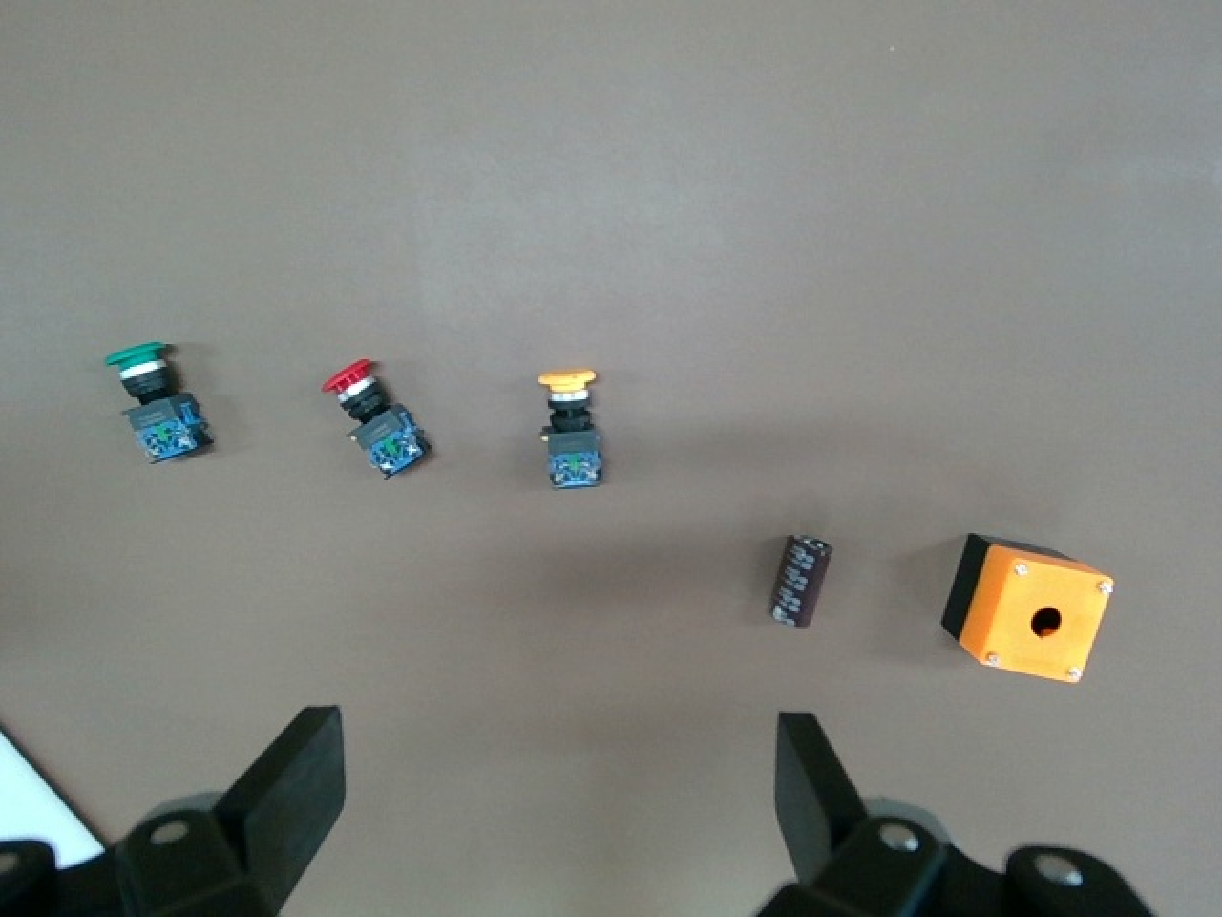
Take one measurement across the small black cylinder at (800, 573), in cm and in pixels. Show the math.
Real size ≈ 6.4 cm
Opposite edges: (787, 622), (811, 538)
Apparent size = √((811 - 787)² + (622 - 538)²) = 87 px
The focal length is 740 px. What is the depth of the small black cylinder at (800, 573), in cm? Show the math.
Distance = focal length · real size / apparent size = 740 · 6.4 / 87 = 54.4 cm
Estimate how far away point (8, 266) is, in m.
0.51
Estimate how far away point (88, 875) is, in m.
0.10
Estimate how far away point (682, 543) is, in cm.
54.8
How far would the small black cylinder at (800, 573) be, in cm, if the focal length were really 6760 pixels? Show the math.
Distance = focal length · real size / apparent size = 6760 · 6.4 / 87 = 497.3 cm
